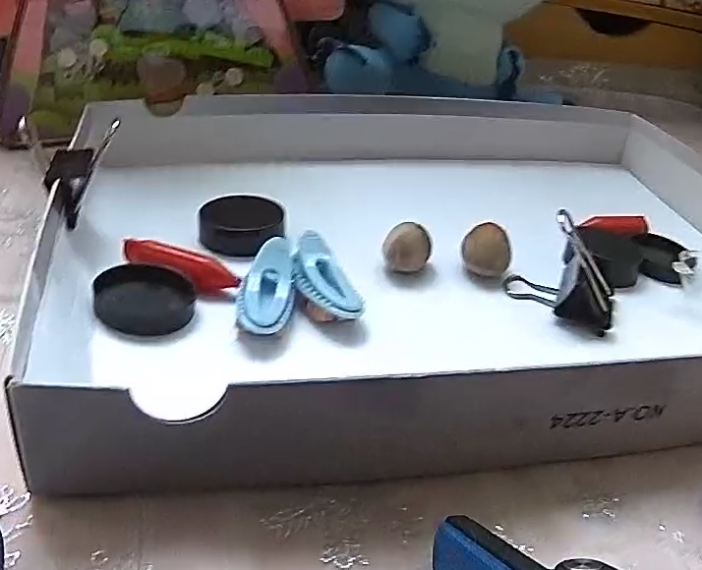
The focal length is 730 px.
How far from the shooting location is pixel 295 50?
0.406 m

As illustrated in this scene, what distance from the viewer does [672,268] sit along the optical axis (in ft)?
0.951

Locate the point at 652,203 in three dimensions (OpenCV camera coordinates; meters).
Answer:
(0.161, -0.045, 0.366)

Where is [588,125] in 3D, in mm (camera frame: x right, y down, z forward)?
(137, -91, 398)

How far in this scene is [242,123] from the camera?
0.353 m

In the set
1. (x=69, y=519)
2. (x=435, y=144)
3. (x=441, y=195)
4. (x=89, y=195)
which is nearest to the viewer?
(x=69, y=519)

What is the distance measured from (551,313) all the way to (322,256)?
0.084 metres

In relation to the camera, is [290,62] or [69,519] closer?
[69,519]

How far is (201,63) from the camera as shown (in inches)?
15.59

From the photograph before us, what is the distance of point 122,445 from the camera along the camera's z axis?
0.154 metres

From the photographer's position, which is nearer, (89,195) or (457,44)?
(89,195)

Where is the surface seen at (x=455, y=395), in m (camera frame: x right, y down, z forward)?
(0.024, 0.025, 0.166)

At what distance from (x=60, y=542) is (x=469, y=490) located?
0.328 feet

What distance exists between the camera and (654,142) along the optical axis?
1.252ft

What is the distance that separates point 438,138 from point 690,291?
0.507 ft

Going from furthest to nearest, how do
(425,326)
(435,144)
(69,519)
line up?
1. (435,144)
2. (425,326)
3. (69,519)

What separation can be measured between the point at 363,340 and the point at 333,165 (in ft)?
0.503

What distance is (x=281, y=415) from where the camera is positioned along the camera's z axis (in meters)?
0.158

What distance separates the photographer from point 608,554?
164 millimetres

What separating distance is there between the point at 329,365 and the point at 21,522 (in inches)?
3.98

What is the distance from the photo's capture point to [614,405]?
0.181 meters

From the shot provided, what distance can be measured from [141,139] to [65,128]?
72 mm

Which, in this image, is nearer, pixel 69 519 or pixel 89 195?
pixel 69 519
